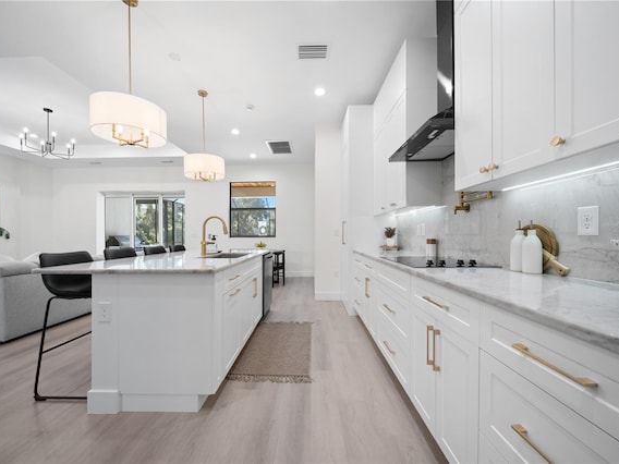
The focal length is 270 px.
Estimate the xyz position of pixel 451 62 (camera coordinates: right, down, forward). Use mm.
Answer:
(967, -1155, 1867)

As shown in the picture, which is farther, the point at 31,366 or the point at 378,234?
the point at 378,234

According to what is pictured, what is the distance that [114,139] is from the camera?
2.63m

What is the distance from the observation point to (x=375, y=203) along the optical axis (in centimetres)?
360

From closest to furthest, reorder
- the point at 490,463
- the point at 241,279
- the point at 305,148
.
the point at 490,463 < the point at 241,279 < the point at 305,148

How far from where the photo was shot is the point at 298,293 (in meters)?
5.16

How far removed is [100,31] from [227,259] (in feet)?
8.13

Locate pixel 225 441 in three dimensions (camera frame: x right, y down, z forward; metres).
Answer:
(-0.45, 1.11, 1.43)

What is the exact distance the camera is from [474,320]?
1.00m

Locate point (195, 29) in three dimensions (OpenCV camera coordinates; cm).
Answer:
(-106, -188, 249)

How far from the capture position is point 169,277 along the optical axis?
5.49 feet

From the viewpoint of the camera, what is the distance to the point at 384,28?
253 cm

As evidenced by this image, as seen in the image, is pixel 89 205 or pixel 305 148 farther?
pixel 89 205

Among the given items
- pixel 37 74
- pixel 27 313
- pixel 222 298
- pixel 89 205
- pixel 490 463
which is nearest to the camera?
pixel 490 463

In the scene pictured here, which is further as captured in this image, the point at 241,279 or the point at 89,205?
the point at 89,205

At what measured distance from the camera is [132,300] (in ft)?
5.46

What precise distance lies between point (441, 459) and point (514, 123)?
1.60 m

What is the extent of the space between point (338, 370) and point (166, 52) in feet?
11.6

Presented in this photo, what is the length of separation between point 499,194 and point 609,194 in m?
0.64

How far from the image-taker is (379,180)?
3335 millimetres

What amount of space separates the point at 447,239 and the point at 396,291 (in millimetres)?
853

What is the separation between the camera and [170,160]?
6.71 m

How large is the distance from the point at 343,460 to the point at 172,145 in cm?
684
